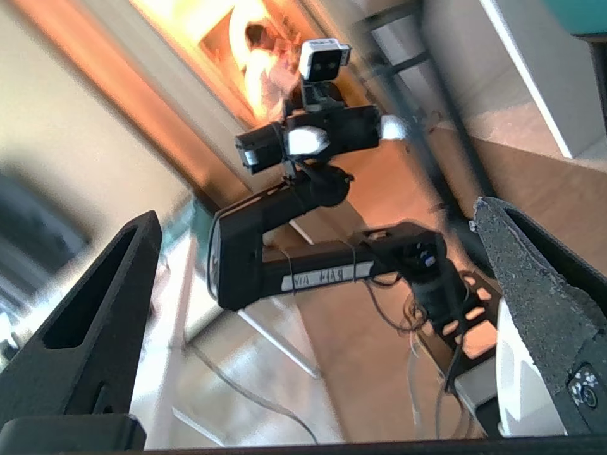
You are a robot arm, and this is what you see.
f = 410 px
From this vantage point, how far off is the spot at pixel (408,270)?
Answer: About 21.4 in
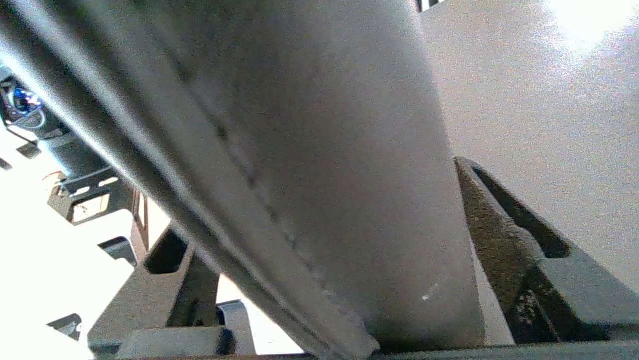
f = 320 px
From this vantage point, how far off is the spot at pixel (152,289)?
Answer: About 2.7 in
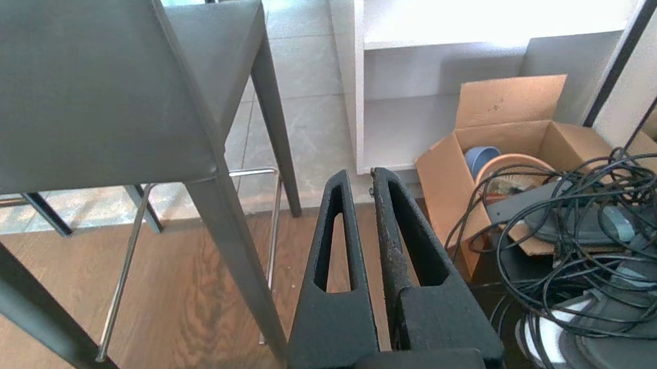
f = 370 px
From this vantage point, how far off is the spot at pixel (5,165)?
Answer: About 13.9 in
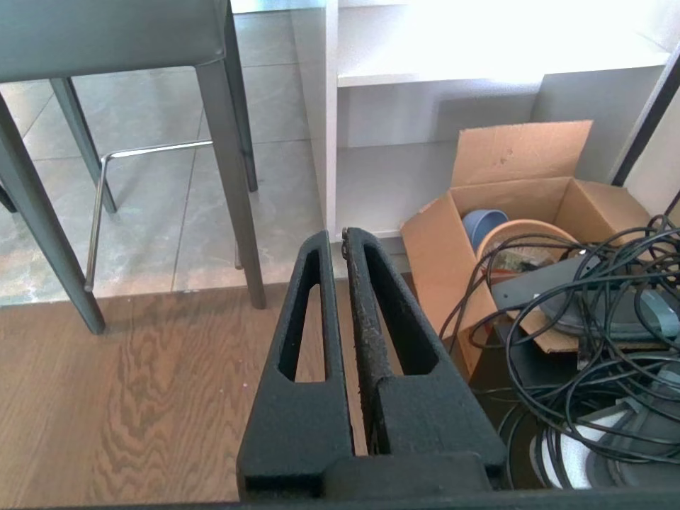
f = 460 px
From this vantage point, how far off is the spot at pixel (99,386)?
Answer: About 32.8 in
